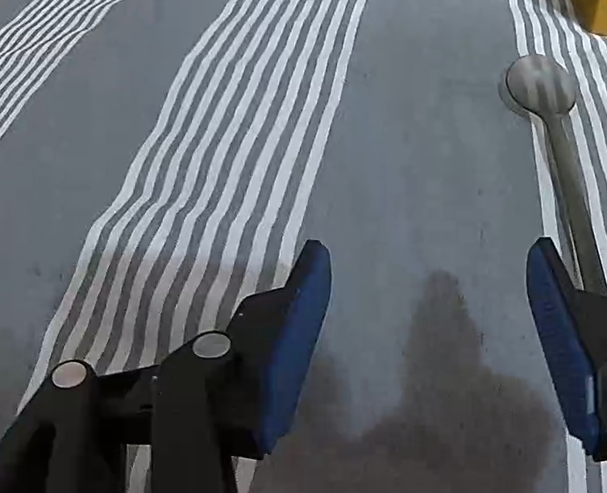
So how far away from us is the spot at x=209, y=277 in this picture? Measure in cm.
17.6 cm
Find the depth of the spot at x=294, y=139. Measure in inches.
8.3 in
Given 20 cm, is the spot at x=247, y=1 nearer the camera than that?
no
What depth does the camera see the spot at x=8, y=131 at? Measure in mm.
235 mm
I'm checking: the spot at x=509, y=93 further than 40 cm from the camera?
no
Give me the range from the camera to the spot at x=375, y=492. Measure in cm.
13.0 cm
